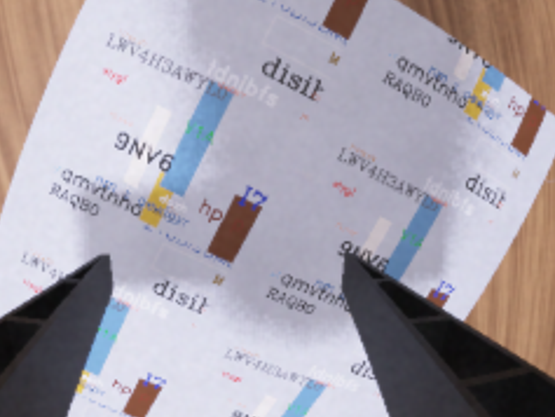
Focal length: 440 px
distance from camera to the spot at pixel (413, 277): 18.5 centimeters.
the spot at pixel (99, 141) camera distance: 15.5 centimeters.
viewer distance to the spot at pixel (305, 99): 15.9 centimeters.
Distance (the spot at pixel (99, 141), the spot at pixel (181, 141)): 3.2 centimeters.
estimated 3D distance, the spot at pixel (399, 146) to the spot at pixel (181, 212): 8.9 centimeters.
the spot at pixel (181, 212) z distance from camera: 16.6 centimeters.
